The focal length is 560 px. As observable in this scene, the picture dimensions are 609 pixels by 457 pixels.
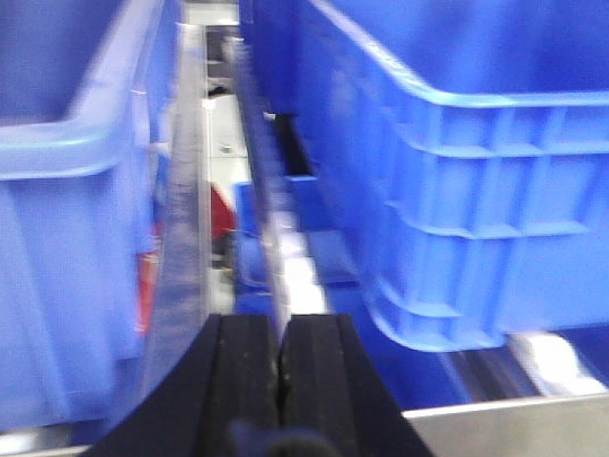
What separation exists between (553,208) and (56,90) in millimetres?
523

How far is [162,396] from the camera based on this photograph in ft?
0.280

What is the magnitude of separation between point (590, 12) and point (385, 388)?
2.038 ft

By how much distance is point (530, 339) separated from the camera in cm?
37.0

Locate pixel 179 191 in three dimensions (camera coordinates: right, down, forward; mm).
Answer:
(-105, -31, 465)

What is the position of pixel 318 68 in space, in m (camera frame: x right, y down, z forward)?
(0.013, -0.153, 0.526)

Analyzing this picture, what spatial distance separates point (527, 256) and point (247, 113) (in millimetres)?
414

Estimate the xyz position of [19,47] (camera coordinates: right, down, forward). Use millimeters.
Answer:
(-304, -193, 573)

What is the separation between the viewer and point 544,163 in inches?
11.31

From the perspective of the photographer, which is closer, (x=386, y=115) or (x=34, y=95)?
(x=386, y=115)

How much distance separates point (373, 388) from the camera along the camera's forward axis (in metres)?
0.092

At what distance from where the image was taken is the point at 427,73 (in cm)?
67.0

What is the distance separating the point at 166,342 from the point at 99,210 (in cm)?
11.1

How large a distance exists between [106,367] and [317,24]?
36.6 centimetres

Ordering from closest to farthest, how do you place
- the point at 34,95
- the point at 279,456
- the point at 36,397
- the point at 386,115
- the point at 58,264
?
the point at 279,456, the point at 58,264, the point at 36,397, the point at 386,115, the point at 34,95

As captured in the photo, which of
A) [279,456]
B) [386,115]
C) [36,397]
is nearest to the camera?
[279,456]

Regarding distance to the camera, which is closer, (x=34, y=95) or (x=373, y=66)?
(x=373, y=66)

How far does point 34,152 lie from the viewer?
0.627ft

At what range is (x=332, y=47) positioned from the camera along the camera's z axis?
0.454 meters

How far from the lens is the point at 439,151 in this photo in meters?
0.279

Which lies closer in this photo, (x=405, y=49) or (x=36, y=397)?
(x=36, y=397)

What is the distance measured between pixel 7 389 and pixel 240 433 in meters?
0.227

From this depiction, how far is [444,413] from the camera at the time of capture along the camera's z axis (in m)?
0.291
